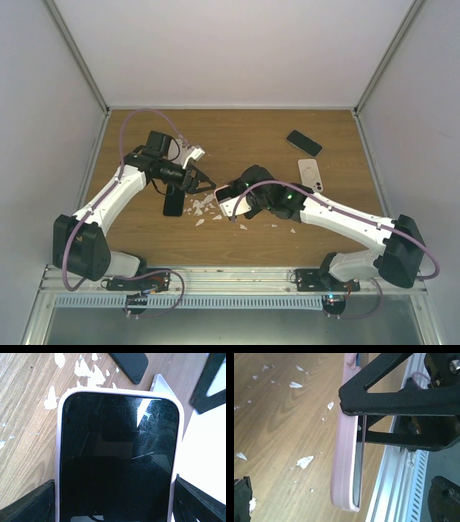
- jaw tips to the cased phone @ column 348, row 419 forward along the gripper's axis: 5 centimetres
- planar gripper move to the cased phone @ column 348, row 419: Right: 1 centimetre; up: 1 centimetre
